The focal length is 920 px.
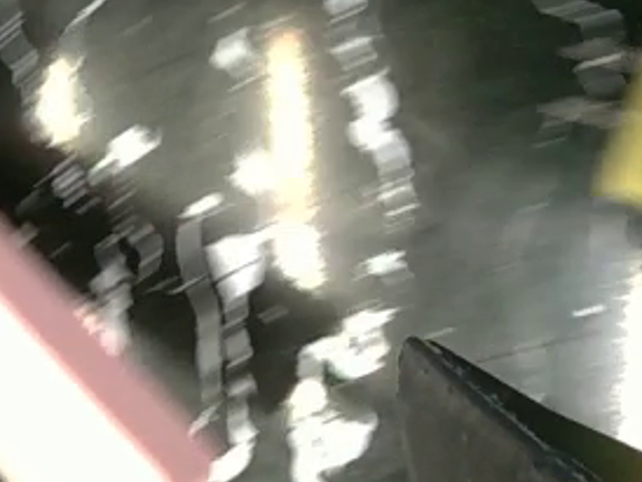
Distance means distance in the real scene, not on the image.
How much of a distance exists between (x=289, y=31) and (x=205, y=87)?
3.0cm

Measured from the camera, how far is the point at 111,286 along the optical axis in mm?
293

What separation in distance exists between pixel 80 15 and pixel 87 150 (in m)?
0.042

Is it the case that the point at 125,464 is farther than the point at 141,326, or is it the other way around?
the point at 141,326

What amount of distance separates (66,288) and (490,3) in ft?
0.531

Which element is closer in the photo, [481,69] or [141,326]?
[481,69]

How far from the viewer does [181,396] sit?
297mm

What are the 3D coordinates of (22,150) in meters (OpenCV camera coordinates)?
(-0.097, -0.029, 0.289)

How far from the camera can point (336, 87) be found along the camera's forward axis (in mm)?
247

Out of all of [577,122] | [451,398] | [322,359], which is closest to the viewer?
[451,398]

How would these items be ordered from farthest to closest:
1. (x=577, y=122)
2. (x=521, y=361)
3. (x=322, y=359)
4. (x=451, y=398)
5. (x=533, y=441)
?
(x=322, y=359)
(x=521, y=361)
(x=577, y=122)
(x=451, y=398)
(x=533, y=441)

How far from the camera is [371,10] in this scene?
23.7cm

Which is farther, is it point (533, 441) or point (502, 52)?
point (502, 52)

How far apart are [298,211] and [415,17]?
62 mm

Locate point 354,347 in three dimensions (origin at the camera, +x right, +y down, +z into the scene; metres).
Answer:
(0.009, 0.031, 0.269)

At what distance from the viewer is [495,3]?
22.7 centimetres

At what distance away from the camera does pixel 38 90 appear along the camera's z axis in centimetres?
27.9

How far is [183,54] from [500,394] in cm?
16.8

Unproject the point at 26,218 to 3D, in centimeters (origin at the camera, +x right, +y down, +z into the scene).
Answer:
(-9.8, -0.7, 29.6)

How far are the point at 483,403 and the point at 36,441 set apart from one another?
0.166 meters

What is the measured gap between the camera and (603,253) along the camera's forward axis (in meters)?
0.237

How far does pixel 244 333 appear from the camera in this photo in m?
0.280

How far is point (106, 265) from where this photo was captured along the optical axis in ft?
0.954
